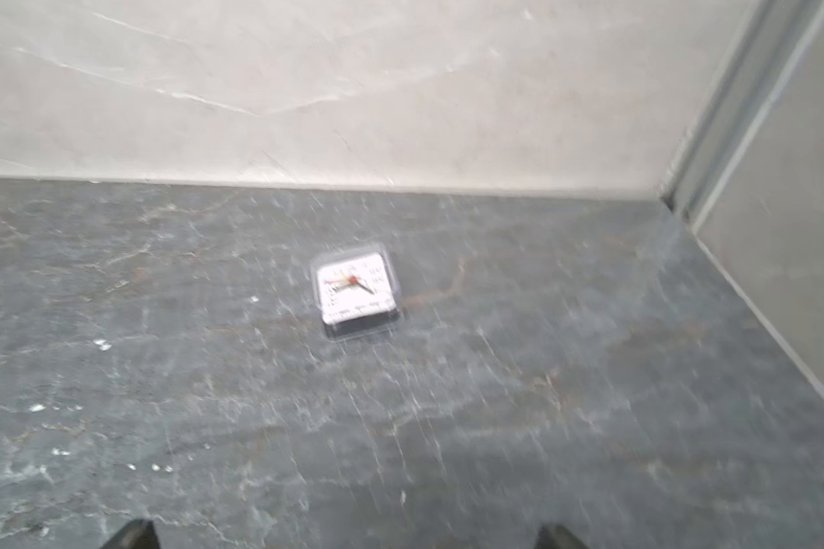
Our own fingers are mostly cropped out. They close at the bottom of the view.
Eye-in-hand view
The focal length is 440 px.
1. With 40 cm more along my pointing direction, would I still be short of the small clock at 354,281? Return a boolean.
False
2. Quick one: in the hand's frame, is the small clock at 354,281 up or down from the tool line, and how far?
Down by 5.1 cm
